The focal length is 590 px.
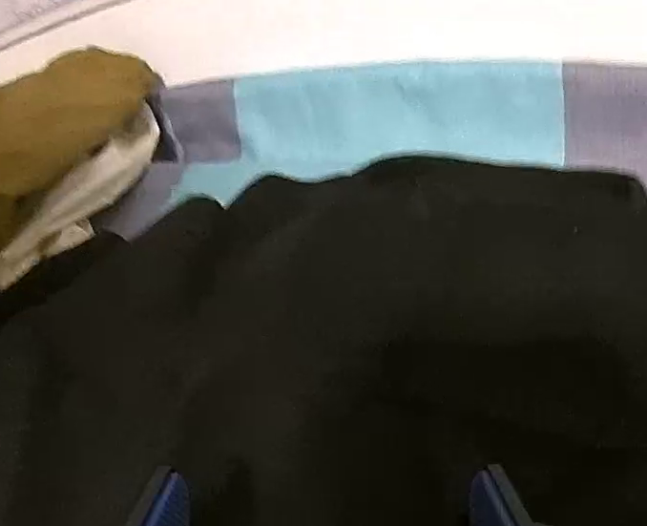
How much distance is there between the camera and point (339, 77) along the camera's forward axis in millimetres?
440

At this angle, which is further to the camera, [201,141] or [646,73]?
[201,141]

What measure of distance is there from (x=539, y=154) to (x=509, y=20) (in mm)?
96

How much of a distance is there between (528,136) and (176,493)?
34.5cm

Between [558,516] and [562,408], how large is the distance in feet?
0.11

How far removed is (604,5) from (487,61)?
0.09 metres

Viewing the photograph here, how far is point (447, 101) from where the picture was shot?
15.85 inches

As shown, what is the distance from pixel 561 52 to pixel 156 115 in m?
0.33

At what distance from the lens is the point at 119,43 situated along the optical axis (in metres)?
0.49

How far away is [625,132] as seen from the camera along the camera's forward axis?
1.127ft

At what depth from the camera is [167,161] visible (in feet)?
1.64

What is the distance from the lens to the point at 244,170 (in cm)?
42.9

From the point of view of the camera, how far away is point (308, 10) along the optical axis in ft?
1.39

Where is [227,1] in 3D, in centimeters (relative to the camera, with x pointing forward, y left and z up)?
(43.0, 7.4, 20.8)

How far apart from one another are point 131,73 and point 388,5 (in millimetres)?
224

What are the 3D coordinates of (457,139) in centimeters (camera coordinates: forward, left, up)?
(40.7, -9.4, 8.9)

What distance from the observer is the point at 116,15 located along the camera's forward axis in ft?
1.57

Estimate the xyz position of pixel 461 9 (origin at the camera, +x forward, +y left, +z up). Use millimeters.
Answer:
(382, -95, 181)

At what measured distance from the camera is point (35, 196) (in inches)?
14.94
